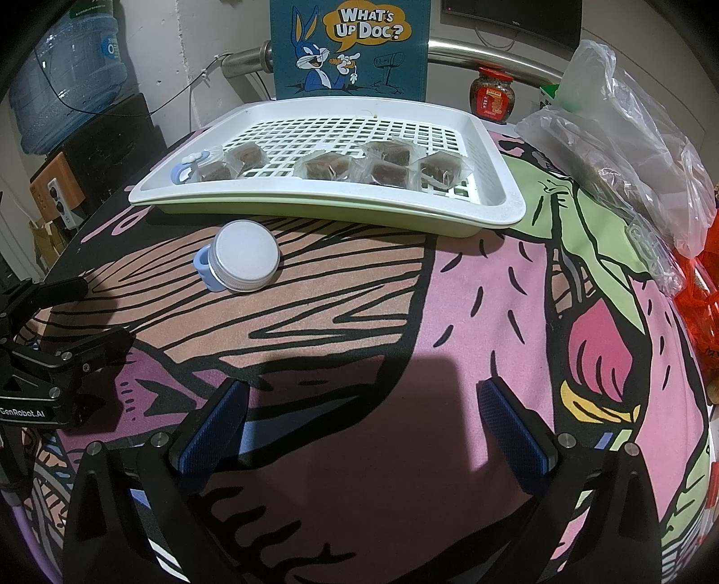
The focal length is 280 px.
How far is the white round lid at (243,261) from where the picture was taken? 13.1 cm
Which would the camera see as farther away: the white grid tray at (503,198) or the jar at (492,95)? the jar
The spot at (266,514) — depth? 8.0 cm
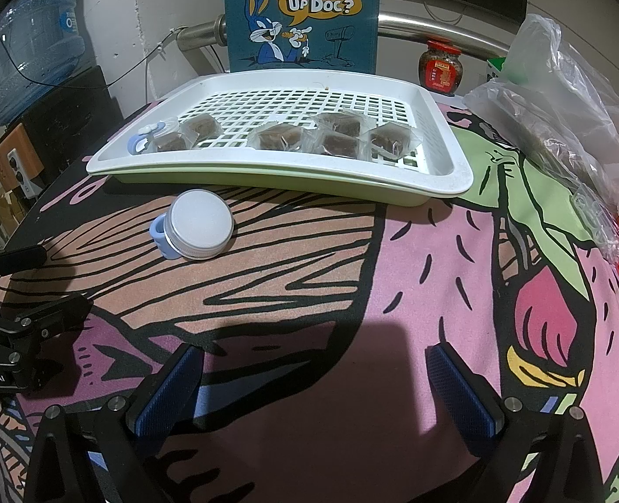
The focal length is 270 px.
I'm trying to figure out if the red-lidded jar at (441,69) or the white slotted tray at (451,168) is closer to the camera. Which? the white slotted tray
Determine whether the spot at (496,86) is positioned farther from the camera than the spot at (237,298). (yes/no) yes
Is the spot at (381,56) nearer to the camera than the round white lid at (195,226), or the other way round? the round white lid at (195,226)
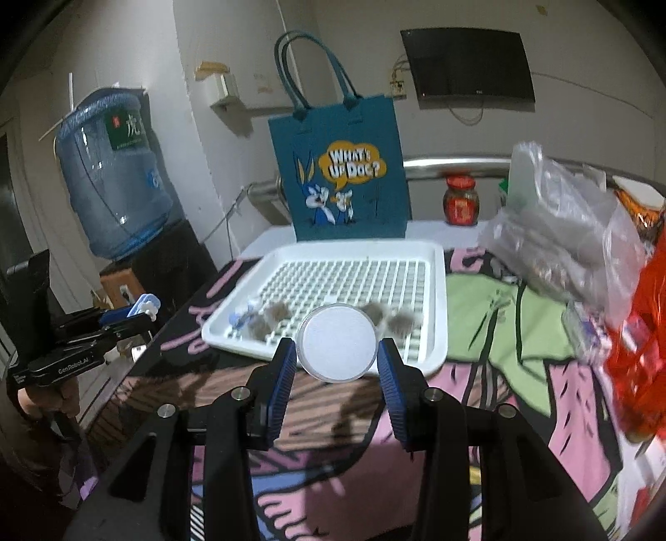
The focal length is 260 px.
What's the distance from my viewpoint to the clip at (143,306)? 20.0 cm
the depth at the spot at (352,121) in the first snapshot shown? 28.5 cm
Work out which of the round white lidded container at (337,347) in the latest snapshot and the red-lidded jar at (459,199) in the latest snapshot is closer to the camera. the round white lidded container
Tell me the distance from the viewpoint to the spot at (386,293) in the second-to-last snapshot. 13.0 cm
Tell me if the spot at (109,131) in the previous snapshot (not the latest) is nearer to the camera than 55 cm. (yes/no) yes
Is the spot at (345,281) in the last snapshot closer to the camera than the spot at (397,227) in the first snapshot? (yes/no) no
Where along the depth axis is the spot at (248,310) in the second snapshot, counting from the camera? 12.6 cm
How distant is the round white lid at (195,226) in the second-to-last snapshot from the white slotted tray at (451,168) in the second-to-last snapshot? 15.6 cm
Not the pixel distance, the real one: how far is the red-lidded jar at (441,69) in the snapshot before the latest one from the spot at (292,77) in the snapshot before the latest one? 27.2 cm
